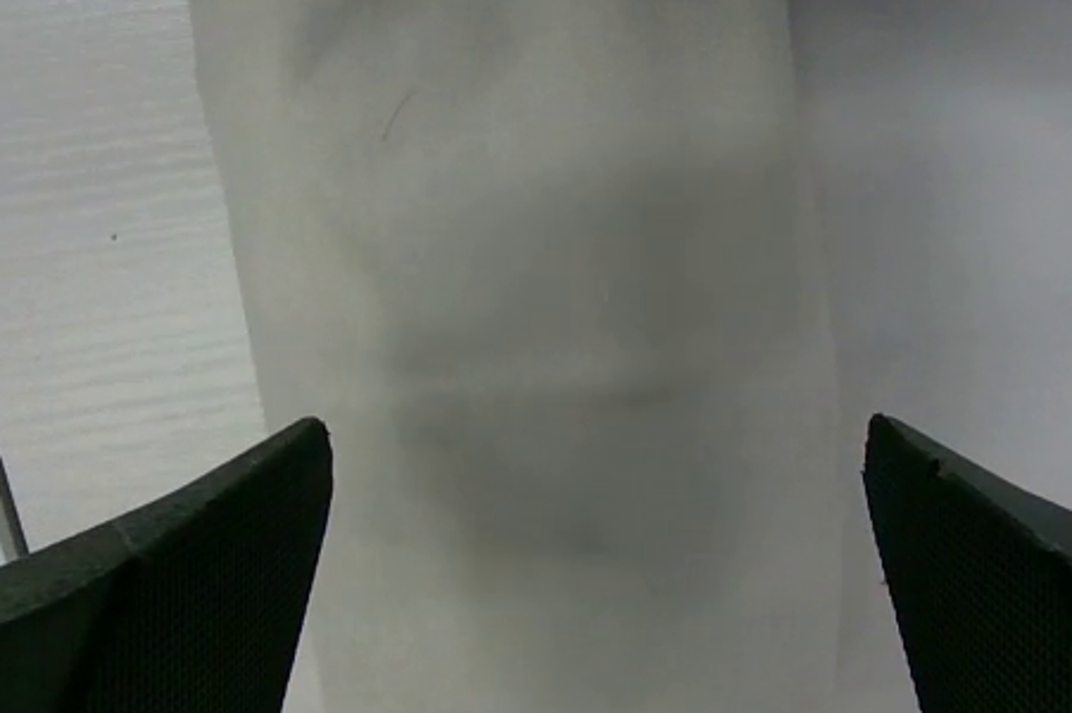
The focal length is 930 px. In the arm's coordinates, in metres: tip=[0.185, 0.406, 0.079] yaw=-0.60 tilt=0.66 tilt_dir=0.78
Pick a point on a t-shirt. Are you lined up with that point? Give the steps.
T-shirt: at (540, 338)
Going straight down, the gripper lands at: (552, 338)
Gap right in the image ≈ -0.003 m
Gap up in the image ≈ 0.001 m
Image right, in the arm's axes = (cos(yaw), sin(yaw)) = (cos(-0.60), sin(-0.60)) = (0.825, -0.565)
Image up, in the arm's axes = (-sin(yaw), cos(yaw)) = (0.565, 0.825)
Move = gap right × image right + gap up × image up = -0.003 × (0.825, -0.565) + 0.001 × (0.565, 0.825) = (-0.002, 0.003) m
New position = tip + move = (0.185, 0.406) + (-0.002, 0.003) = (0.183, 0.409) m
Length of the move = √((-0.002)² + 0.003²) = 0.004 m
Lined up (within 0.02 m)? 0.004 < 0.02, so yes
